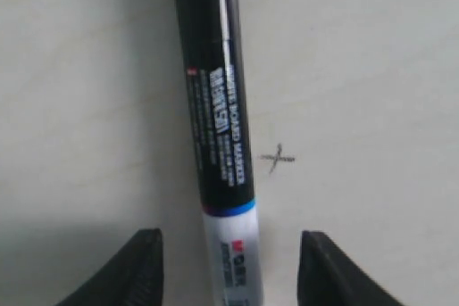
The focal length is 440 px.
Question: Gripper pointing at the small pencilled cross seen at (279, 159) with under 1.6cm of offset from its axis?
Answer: No.

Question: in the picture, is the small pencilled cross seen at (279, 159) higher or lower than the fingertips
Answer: Higher.

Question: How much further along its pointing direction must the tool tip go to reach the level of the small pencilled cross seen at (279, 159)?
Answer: ~1.5cm.

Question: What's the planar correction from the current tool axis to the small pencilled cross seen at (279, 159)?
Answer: 1.2cm right, then 2.5cm up.

